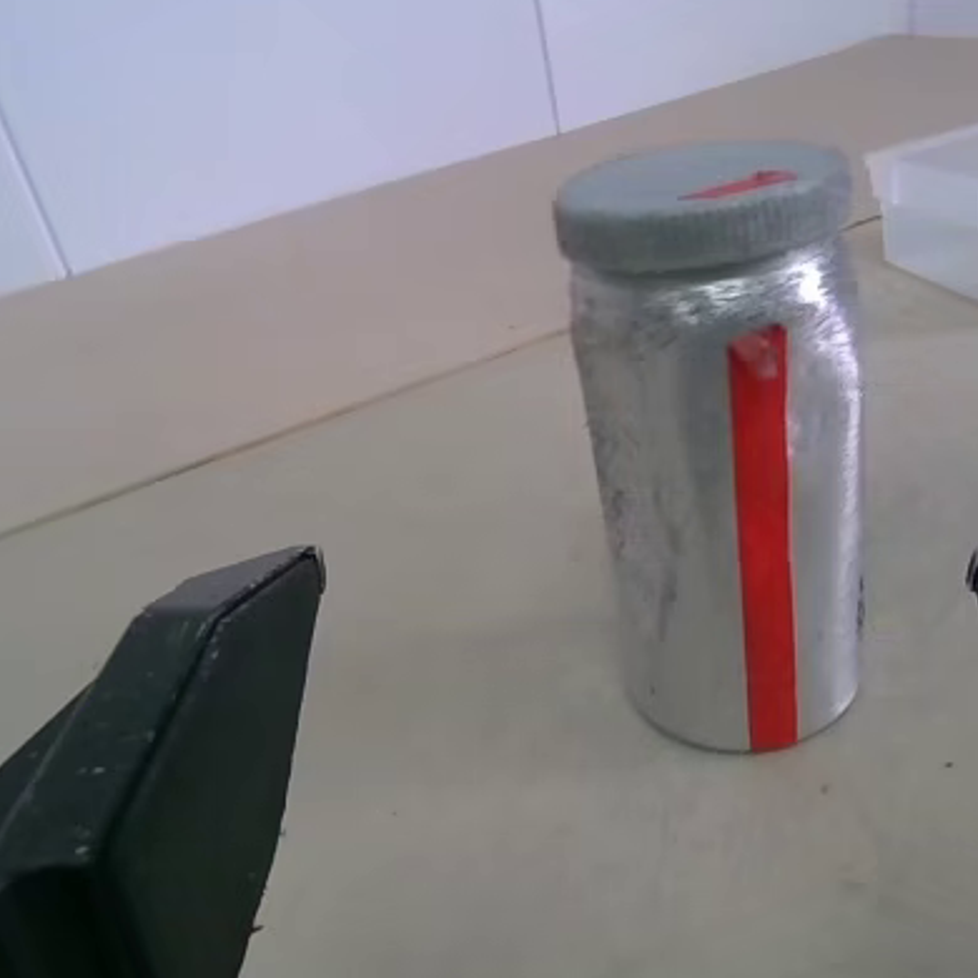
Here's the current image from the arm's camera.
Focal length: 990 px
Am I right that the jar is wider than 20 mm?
yes
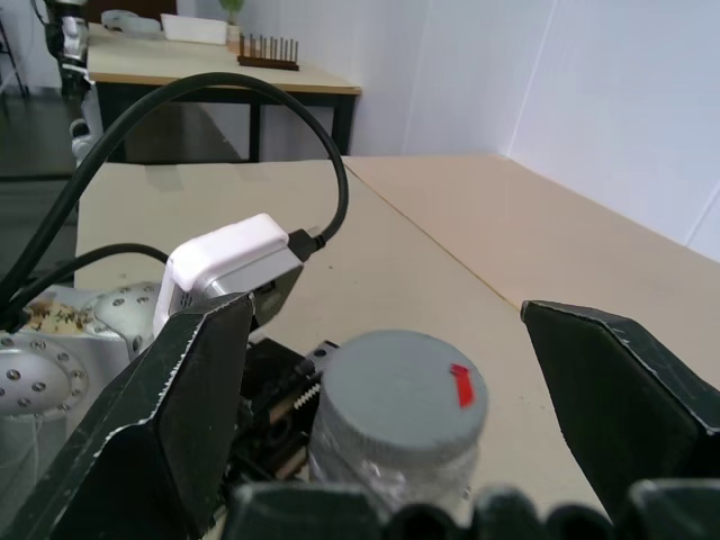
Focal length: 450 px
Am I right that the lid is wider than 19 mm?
yes
